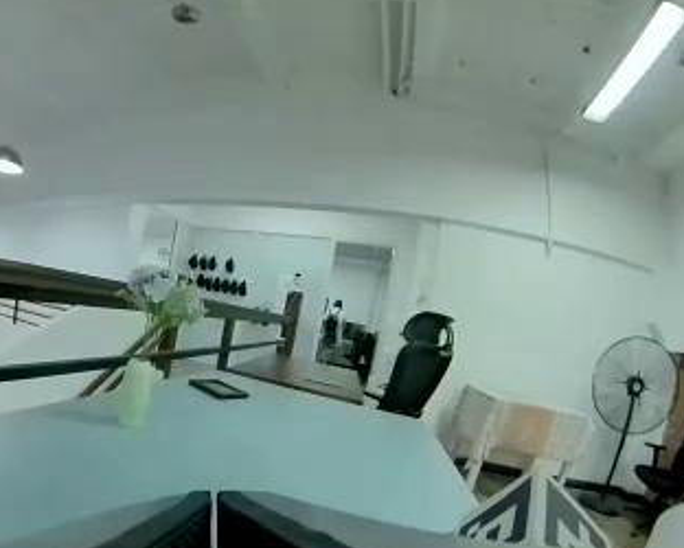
Q1. quick check: the point at (360,292) or the point at (489,198) closer to cam? Format: JSON
A1. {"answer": "point at (489,198)"}

Q2. What's the range from the camera to the point at (321,419)? (in cm) Format: JSON
A2. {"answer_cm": 84}

Q3. Of the point at (40,279) and the point at (202,132), which has the smaller depth? Format: JSON
A3. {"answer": "point at (40,279)"}

Q4. Find out if the point at (279,248) is farther than 900 cm from the camera
Format: JSON
A4. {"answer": false}

Q5. Let me know the depth of the point at (172,485). (in cm) Format: JSON
A5. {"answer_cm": 32}

